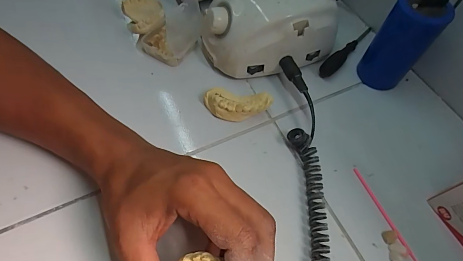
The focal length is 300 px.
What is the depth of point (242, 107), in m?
0.32
